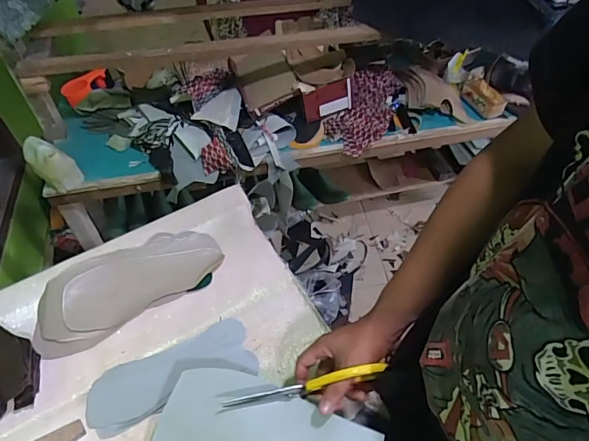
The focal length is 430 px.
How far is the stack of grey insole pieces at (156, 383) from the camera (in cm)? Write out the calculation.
Edge pixels: (86, 423), (252, 352)
Real size ~ 27.7 cm
Size in pixels = sqrt((252 - 86)**2 + (423 - 352)**2) = 181 px
Distance from the camera = focal length * real size / size in pixels = 430 * 27.7 / 181 = 65.8 cm
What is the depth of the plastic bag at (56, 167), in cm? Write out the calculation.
Edge pixels: (22, 145), (80, 185)
Real size ~ 16.7 cm
Size in pixels = sqrt((80 - 22)**2 + (185 - 145)**2) = 70 px
Distance from the camera = focal length * real size / size in pixels = 430 * 16.7 / 70 = 102.6 cm
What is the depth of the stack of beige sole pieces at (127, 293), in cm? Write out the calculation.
Edge pixels: (31, 343), (213, 238)
Real size ~ 35.8 cm
Size in pixels = sqrt((213 - 31)**2 + (343 - 238)**2) = 210 px
Distance from the camera = focal length * real size / size in pixels = 430 * 35.8 / 210 = 73.3 cm
